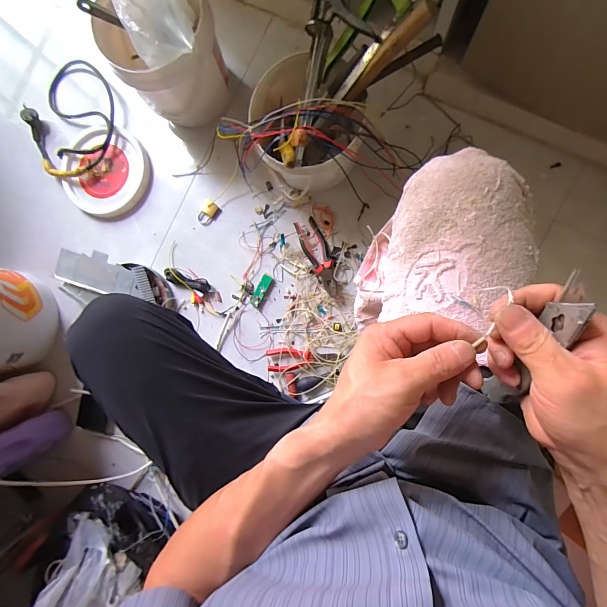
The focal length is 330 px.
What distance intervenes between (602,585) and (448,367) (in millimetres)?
226

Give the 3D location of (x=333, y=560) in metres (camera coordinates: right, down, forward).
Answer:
(0.023, 0.200, 0.252)

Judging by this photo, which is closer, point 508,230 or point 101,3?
point 508,230

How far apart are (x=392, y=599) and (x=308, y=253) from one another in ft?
2.10

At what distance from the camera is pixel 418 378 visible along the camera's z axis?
22.8 cm

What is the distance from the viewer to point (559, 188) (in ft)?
2.36

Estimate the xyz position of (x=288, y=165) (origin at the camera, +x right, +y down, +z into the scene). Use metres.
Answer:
(-0.028, -0.257, 0.621)

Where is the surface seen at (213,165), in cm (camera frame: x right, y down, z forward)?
(-22.7, -34.7, 84.3)

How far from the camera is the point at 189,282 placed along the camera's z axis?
81.6 centimetres

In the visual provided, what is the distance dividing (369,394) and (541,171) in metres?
0.77

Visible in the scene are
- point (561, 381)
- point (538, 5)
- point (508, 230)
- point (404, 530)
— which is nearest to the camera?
point (561, 381)

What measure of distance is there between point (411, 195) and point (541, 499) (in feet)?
1.15

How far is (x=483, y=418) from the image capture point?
1.064 ft

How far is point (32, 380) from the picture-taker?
2.585ft

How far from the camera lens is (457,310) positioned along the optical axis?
335 millimetres

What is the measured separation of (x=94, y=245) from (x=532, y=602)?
3.249ft

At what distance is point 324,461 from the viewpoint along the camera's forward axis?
255 millimetres

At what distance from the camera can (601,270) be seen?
0.70 m

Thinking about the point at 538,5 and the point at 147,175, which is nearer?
the point at 538,5

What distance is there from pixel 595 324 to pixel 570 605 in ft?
0.73

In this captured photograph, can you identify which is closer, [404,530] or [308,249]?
[404,530]

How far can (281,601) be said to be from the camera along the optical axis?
212 mm

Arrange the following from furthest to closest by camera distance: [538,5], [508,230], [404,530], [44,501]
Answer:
[44,501] → [538,5] → [508,230] → [404,530]
